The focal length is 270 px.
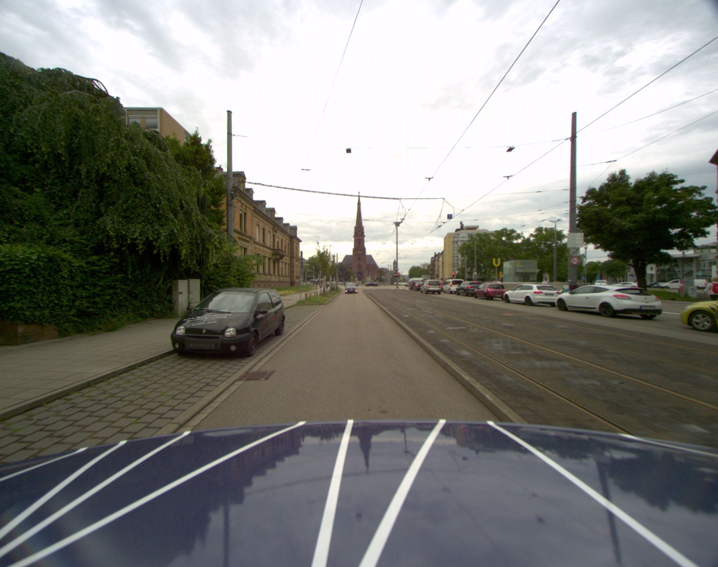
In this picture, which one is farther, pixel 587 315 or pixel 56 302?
pixel 587 315

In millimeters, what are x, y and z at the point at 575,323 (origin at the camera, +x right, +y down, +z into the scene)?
(7660, 1447, 9913)

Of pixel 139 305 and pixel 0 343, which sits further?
pixel 139 305

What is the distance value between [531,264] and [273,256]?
37175 mm

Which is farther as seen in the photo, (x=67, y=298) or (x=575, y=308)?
(x=575, y=308)

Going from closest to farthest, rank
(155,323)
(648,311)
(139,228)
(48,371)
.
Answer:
(48,371) < (139,228) < (155,323) < (648,311)

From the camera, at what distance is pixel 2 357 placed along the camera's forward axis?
5164mm

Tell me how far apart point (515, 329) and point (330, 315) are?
320 inches

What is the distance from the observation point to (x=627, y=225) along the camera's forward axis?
2238 cm

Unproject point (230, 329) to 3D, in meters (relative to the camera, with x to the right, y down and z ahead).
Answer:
(-2.58, 0.92, 5.35)

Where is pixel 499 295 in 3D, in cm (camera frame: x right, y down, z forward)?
(1146, 96, 2264)

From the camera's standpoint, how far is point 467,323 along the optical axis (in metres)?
10.2

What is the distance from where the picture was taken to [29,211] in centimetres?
661

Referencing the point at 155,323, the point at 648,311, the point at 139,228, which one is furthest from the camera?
the point at 648,311

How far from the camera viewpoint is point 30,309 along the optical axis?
18.2 ft

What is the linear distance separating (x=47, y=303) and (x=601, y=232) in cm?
3592

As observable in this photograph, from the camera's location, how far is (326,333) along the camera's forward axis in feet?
29.4

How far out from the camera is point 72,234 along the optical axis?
682 centimetres

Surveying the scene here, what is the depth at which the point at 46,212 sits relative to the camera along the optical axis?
707 centimetres

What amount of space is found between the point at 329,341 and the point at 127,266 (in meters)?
6.28

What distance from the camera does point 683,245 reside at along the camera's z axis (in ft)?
86.8

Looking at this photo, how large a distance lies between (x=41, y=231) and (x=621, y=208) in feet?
118

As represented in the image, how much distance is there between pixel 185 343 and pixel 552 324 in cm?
1133
